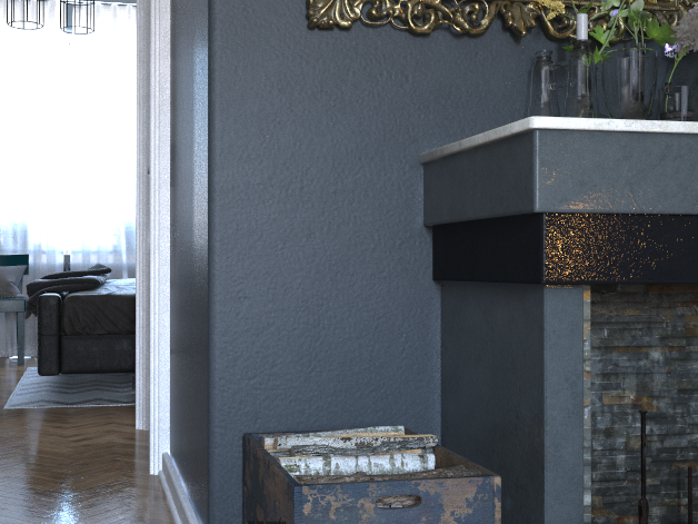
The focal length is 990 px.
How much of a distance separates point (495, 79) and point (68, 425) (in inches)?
108

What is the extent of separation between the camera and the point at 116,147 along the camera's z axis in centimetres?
768

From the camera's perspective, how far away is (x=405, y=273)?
2.36m

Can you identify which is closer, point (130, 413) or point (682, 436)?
point (682, 436)

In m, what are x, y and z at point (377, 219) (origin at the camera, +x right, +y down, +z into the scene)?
(0.07, -0.10, 2.34)

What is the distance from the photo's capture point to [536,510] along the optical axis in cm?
188

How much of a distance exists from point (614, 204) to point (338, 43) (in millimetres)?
817

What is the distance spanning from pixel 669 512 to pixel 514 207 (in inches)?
41.9

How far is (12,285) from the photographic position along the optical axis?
7204 mm

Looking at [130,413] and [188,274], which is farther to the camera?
[130,413]

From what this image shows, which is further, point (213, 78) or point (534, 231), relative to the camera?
point (213, 78)

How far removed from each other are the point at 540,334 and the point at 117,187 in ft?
20.5

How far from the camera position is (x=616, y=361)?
96.5 inches

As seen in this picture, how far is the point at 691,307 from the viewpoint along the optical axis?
8.22 ft

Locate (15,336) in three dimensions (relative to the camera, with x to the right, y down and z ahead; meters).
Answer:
(-2.59, 0.58, 7.53)

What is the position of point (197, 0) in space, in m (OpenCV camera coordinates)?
(-0.39, -0.66, 2.49)

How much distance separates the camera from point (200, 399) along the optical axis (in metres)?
2.40

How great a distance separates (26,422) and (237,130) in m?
2.66

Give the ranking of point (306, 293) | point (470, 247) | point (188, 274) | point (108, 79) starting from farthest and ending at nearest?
point (108, 79), point (188, 274), point (306, 293), point (470, 247)

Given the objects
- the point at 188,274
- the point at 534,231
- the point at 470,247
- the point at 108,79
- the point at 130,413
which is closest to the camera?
the point at 534,231

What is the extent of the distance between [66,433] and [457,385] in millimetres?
2371

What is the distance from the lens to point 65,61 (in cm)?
765

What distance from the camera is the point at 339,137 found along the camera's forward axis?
232cm
